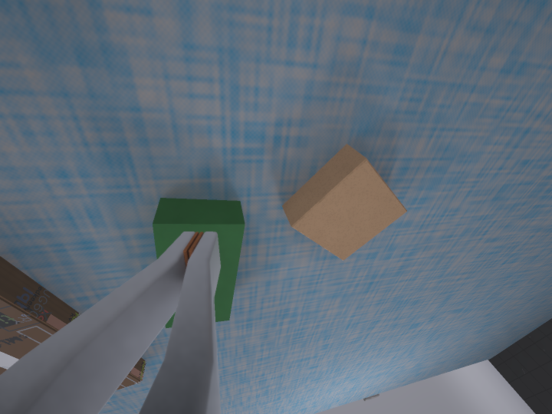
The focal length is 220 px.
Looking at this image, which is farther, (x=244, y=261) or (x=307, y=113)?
(x=244, y=261)

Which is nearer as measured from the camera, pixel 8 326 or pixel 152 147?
pixel 152 147

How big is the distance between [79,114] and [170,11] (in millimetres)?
60

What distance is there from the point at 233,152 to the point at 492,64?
0.165 m

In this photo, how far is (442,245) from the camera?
0.246 meters

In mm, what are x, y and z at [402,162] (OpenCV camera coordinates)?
(92, -33, 163)

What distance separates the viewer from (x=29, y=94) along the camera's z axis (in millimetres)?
94

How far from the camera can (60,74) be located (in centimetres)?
9.2

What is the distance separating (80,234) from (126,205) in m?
0.036

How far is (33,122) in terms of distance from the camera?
99 mm

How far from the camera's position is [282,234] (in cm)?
17.7

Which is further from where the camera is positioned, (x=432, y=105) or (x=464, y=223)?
(x=464, y=223)

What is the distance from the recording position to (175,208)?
0.421ft

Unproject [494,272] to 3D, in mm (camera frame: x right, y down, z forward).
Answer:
(319, 95, 326)

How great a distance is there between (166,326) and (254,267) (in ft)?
0.258

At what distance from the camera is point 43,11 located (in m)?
0.081

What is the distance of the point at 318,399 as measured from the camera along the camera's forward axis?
1.706 ft
